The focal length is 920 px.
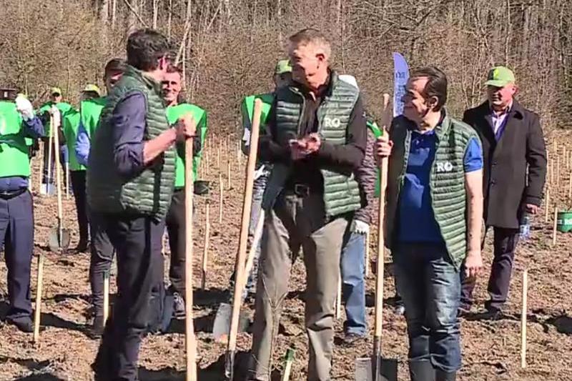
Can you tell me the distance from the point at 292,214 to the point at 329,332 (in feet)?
2.17

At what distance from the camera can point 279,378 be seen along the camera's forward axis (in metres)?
5.20

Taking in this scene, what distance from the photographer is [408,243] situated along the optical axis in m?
4.62

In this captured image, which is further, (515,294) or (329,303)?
(515,294)

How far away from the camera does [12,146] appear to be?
20.4 ft

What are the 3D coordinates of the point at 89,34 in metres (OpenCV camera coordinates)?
(-5.01, -3.98, 23.47)

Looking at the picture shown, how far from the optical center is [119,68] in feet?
19.2

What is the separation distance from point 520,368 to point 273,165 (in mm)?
2130

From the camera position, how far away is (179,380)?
17.3 feet

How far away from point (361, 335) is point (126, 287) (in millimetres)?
2186

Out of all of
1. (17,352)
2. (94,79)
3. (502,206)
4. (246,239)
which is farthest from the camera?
(94,79)

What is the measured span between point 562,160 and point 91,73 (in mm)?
11775

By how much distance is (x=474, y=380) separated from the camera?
211 inches

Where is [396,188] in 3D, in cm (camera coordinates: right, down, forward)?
(56, -1, 464)

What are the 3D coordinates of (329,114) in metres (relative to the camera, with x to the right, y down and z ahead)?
(0.22, -0.38, 4.66)

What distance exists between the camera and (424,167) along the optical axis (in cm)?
458

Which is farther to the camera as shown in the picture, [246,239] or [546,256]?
[546,256]

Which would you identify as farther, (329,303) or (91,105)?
(91,105)

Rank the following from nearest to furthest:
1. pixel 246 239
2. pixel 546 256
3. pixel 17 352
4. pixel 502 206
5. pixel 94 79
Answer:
pixel 246 239, pixel 17 352, pixel 502 206, pixel 546 256, pixel 94 79

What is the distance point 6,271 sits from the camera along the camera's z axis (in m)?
8.23

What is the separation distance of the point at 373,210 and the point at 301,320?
137cm

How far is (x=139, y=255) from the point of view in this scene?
4.48 meters

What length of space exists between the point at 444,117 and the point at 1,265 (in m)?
5.29
